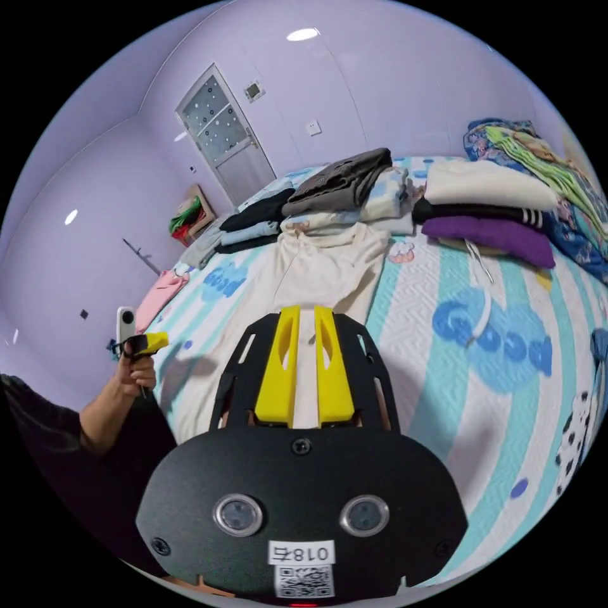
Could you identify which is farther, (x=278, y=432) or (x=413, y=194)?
(x=413, y=194)

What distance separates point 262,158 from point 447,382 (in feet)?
5.493

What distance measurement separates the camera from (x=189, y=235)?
5.393 feet

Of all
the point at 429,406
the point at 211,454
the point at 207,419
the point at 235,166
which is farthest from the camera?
the point at 235,166

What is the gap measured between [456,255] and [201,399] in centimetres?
52.1

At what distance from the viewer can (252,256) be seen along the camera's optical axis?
49.9 centimetres

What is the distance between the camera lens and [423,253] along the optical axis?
0.896ft

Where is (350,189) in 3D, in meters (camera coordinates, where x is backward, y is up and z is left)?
(-0.303, 0.239, -0.090)

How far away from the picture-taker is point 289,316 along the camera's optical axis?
10.6 cm

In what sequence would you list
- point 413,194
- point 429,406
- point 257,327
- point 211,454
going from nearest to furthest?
point 211,454 → point 257,327 → point 429,406 → point 413,194

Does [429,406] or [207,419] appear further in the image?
[207,419]

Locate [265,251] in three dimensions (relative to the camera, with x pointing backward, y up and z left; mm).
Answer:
(-485, 164, 116)

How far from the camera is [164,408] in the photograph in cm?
28.5

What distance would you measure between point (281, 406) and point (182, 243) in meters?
2.490

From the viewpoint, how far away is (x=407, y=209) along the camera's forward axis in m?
0.307

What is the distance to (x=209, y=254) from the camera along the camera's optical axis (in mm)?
616

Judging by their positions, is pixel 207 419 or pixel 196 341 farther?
pixel 196 341

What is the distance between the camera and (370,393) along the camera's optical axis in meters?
0.065

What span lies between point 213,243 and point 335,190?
22.12 inches

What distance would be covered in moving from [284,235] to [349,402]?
459 millimetres

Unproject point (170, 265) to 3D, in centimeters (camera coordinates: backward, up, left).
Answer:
(-182.8, 54.7, 170.4)

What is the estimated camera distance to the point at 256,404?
2.42 inches

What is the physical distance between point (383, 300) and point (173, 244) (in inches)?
96.79
